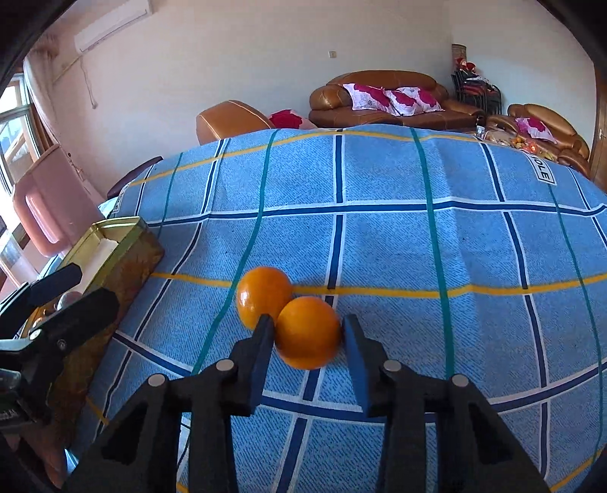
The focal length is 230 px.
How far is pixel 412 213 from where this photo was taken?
6.97 inches

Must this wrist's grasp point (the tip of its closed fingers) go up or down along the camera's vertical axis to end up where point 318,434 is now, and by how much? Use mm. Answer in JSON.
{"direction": "down", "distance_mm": 54}

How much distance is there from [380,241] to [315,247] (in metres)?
0.052

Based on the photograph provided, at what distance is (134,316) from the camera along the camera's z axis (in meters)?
0.178

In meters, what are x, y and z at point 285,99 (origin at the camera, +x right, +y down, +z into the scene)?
(-0.218, -1.719, 2.031)

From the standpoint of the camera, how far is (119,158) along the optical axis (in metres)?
1.625

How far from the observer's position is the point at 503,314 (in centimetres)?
11.2

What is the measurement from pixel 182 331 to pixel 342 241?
145 millimetres

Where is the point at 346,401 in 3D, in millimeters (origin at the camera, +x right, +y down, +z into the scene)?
(22, 75, 108)

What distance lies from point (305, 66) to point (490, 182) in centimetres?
262.8

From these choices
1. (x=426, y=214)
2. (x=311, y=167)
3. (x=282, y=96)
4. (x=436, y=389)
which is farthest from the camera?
(x=282, y=96)

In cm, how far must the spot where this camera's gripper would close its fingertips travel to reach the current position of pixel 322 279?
4.6

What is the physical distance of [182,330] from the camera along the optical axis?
15.8cm

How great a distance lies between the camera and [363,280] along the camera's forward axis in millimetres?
158

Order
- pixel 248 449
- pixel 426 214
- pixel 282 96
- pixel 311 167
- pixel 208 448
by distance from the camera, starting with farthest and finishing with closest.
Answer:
1. pixel 282 96
2. pixel 311 167
3. pixel 426 214
4. pixel 248 449
5. pixel 208 448

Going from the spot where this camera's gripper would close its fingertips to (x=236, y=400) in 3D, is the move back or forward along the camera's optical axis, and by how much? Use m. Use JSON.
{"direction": "back", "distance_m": 0.066}

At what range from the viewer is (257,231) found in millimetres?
214

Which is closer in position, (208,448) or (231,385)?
(208,448)

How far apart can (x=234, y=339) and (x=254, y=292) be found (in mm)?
40

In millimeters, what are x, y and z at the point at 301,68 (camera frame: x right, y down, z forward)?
(-54, -2050, 1847)

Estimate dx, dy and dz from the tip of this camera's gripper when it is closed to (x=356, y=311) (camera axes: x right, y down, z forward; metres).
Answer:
(0.031, -0.004, 0.014)

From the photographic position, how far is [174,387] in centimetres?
6.4

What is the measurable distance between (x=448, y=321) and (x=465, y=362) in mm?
30

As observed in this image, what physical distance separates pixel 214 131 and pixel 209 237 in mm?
1084

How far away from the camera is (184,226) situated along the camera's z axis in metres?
0.253

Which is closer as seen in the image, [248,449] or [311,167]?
[248,449]

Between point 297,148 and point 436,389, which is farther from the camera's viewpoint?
point 297,148
